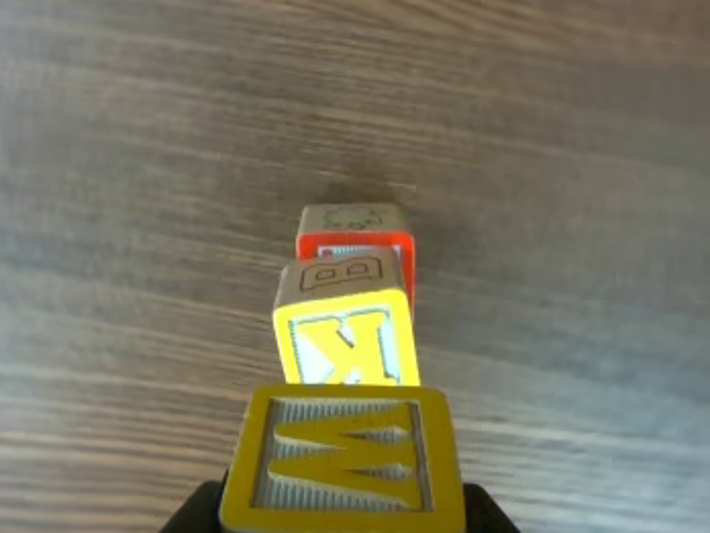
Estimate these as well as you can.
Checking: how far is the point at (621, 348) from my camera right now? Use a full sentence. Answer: The estimated depth of the point at (621, 348) from the camera is 22 cm.
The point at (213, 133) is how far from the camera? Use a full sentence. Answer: The camera sees the point at (213, 133) at a depth of 19 cm.
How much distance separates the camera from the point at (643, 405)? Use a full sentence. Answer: The point at (643, 405) lies at roughly 22 cm from the camera.
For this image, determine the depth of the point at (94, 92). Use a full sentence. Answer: The camera's distance to the point at (94, 92) comes out to 19 cm.
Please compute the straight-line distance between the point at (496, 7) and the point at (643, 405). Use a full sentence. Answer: The point at (643, 405) lies at a distance from the point at (496, 7) of about 14 cm.
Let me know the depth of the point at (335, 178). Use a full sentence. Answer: The camera's distance to the point at (335, 178) comes out to 20 cm.
